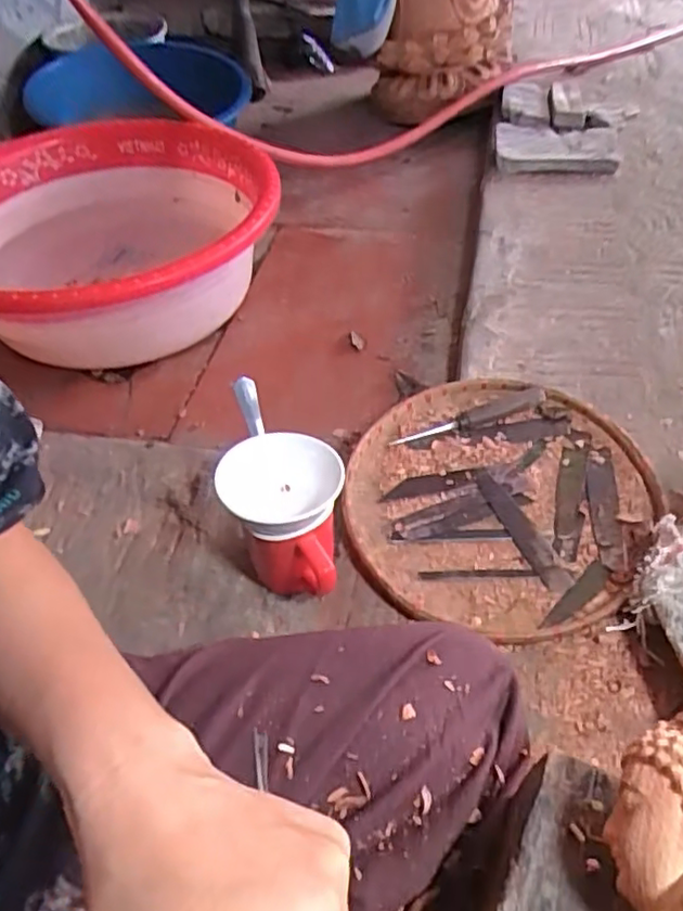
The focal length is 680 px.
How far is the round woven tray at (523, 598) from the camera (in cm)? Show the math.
Opposite edges: (339, 510), (667, 510)
Actual size ≈ 31.2 cm
Apparent size = 667 - 339 = 328 px
Distance from the camera = focal length × actual size / apparent size = 680 × 31.2 / 328 = 64.7 cm
